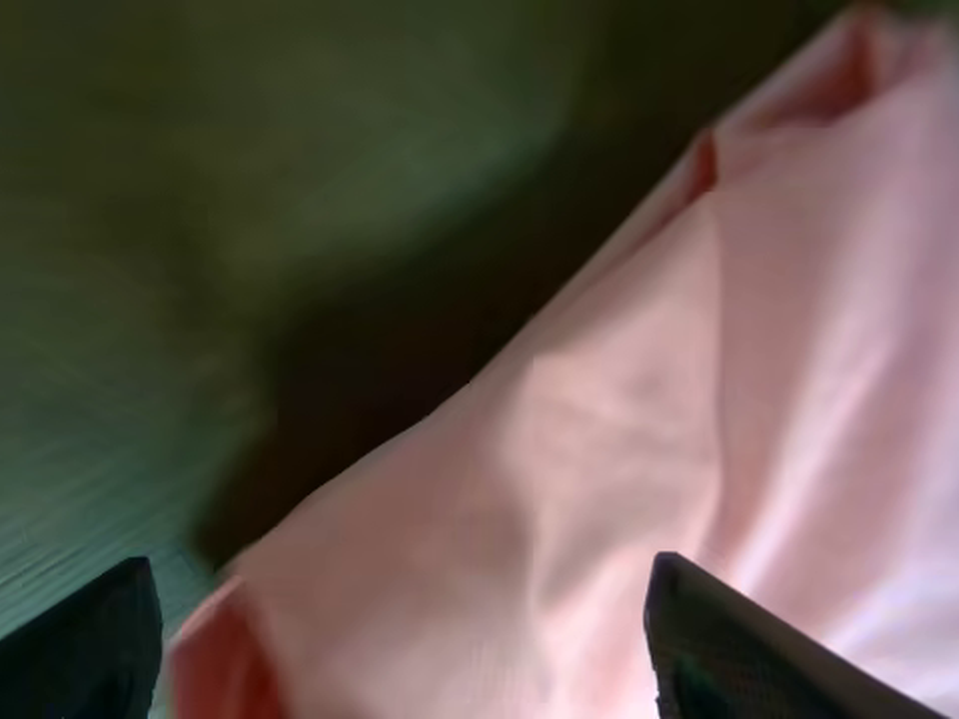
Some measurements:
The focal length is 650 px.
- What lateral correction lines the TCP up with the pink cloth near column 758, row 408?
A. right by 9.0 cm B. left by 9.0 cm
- A
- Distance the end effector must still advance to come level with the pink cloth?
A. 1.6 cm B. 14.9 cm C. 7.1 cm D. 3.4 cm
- C
